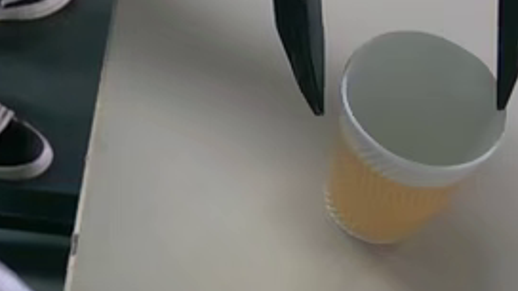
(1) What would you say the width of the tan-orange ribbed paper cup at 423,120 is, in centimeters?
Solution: 6.4 cm
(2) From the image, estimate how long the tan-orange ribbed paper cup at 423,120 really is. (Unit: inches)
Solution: 3.8 in
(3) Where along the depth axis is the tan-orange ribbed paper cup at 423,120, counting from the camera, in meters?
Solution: 0.348 m
